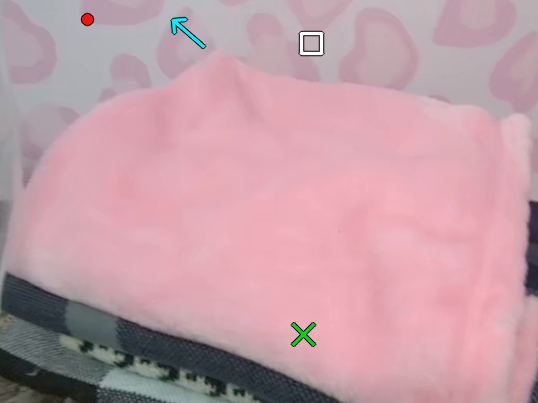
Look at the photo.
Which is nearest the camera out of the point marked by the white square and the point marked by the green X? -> the point marked by the green X
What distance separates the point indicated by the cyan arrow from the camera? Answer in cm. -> roughly 47.6 cm
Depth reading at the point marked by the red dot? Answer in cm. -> roughly 48.7 cm
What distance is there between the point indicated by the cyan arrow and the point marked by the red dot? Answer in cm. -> roughly 7.3 cm
